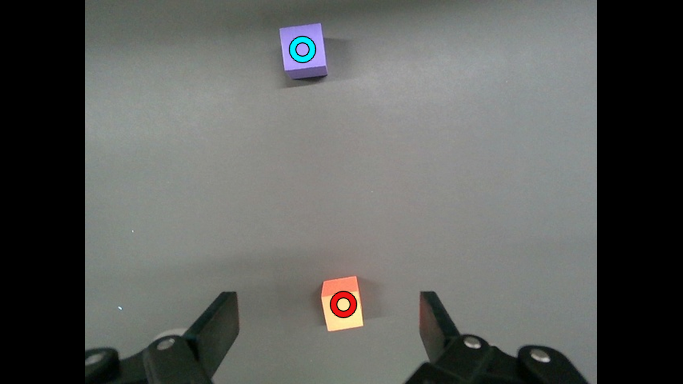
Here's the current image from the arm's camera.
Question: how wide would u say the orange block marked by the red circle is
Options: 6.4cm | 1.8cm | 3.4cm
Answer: 6.4cm

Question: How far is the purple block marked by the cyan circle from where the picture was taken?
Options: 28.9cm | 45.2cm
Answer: 45.2cm

